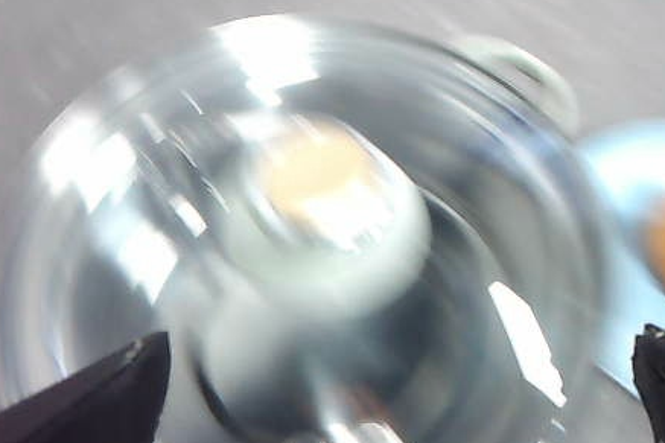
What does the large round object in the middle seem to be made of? Probably clear glass
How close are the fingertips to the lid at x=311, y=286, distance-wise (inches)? 4.5 inches
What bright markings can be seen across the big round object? White glare patches and streaks
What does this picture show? A blurry close-up of a large, shiny round object with a pale rounded piece in the middle, on a grey surface between two dark gripper tips, with something light blue at the right.
